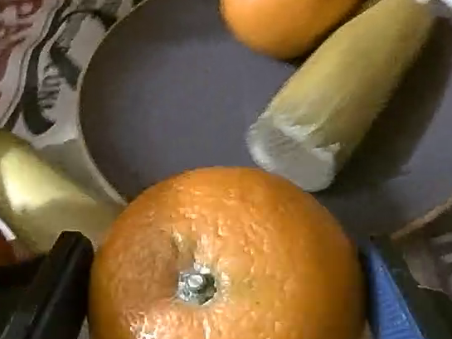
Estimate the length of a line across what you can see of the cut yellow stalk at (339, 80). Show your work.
Actual size ≈ 3.5 cm
Edges: (309, 58), (380, 111)
Apparent size = √((380 - 309)² + (111 - 58)²) = 89 px
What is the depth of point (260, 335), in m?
0.088
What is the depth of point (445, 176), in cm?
18.2
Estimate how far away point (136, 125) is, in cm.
23.3
